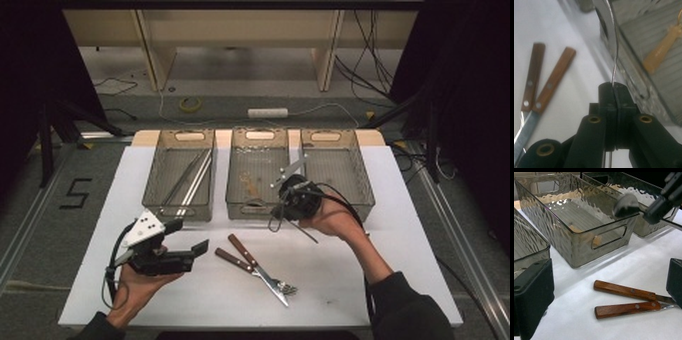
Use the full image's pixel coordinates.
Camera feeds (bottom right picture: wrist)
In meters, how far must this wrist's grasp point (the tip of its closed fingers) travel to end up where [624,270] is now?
0.18

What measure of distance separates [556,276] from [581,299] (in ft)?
0.19

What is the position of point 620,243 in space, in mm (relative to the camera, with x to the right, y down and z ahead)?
(48, -26, 319)

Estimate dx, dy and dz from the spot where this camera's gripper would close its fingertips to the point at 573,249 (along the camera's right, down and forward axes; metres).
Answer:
(-0.049, -0.018, 0.127)

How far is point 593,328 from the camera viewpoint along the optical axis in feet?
0.65

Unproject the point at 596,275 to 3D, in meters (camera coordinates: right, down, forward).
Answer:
(-0.002, 0.034, 0.266)

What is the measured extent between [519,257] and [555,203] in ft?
0.76

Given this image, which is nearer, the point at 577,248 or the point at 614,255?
the point at 577,248

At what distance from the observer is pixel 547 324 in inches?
7.67

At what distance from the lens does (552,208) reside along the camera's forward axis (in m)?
0.41

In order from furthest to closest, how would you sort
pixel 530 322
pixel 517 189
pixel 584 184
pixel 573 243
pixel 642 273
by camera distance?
pixel 584 184
pixel 517 189
pixel 642 273
pixel 573 243
pixel 530 322

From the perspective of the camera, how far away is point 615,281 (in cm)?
26.1

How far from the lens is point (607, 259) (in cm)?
29.9

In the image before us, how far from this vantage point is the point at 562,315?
20.5 centimetres

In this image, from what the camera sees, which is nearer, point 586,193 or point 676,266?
point 676,266

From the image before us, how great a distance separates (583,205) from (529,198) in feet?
0.52

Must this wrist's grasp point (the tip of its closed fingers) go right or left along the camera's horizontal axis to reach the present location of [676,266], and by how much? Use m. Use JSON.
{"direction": "right", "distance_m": 0.034}

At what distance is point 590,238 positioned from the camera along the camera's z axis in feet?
0.79

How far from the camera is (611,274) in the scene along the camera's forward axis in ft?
0.89

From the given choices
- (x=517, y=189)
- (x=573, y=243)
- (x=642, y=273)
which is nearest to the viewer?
(x=573, y=243)

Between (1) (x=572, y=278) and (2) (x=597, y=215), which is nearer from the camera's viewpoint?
(1) (x=572, y=278)

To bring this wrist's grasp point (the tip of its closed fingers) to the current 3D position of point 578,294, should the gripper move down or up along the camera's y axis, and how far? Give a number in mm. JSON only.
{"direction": "down", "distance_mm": 52}

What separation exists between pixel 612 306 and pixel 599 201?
0.26 meters

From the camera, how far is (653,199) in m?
0.46

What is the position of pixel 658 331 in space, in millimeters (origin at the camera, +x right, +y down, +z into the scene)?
(83, 104, 206)

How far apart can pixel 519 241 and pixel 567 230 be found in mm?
132

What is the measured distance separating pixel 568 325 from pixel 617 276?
0.12m
